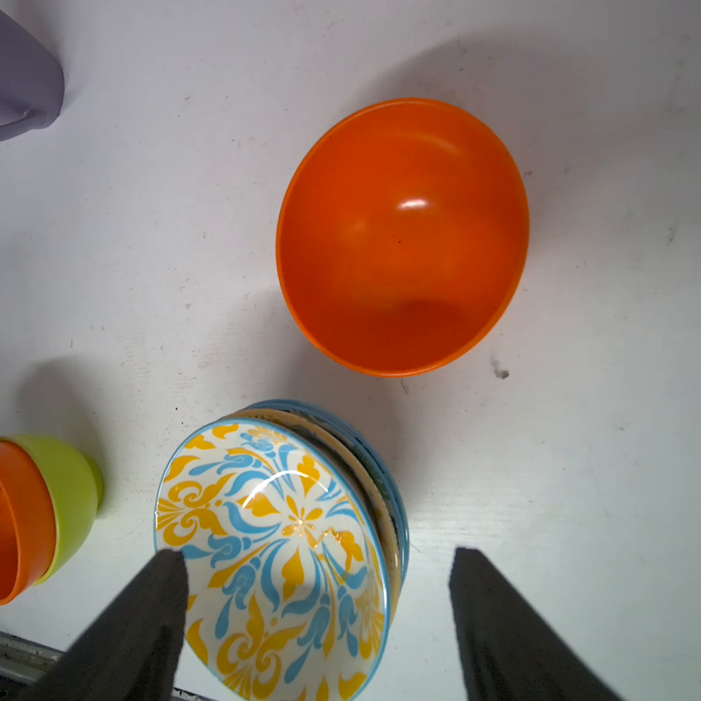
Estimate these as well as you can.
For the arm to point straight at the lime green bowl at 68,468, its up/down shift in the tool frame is 13 cm down.
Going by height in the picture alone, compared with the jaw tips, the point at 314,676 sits lower.
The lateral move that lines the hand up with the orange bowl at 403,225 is 5 cm to the right.
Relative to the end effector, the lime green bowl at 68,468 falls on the left.
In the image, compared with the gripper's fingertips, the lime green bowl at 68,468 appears higher.
